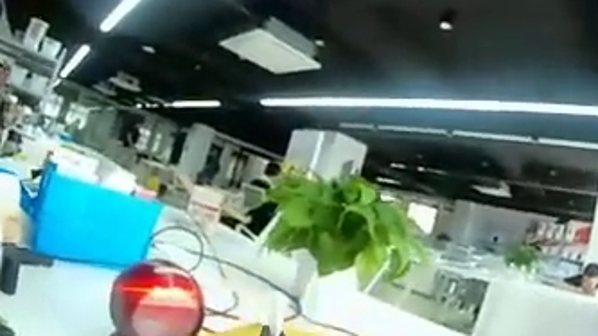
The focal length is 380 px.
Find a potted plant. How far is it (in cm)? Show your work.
Location: (342, 223)
Opposite edges: (336, 271), (358, 175)
Apparent size = √((358 − 336)² + (271 − 175)²) = 98 px
Real size ≈ 20.6 cm
Depth = focal length × real size / apparent size = 380 × 20.6 / 98 = 79.9 cm
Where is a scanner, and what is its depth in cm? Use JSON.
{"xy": [11, 275], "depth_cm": 36.4}
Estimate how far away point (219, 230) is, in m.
1.50
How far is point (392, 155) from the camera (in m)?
5.43
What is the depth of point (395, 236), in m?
0.74
